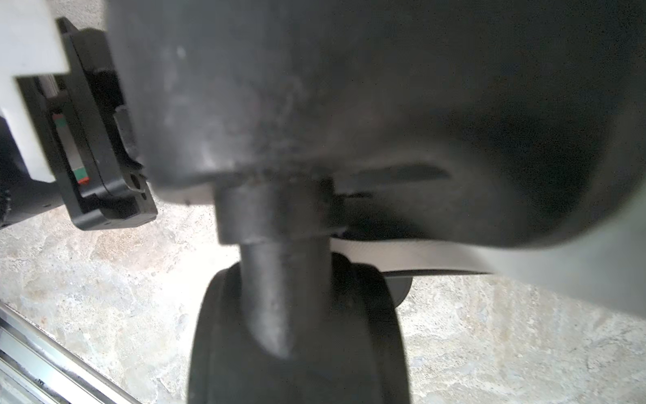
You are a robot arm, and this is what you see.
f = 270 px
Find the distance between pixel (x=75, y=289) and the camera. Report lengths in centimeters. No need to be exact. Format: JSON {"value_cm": 27}
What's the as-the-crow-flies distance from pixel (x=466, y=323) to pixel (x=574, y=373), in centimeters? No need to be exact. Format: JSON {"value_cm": 8}
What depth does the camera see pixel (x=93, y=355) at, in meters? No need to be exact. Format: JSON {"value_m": 0.26}
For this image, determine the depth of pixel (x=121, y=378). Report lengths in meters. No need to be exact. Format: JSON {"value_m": 0.26}
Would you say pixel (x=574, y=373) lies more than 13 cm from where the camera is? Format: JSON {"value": true}
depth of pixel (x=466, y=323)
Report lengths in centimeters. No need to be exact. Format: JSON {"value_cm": 24}
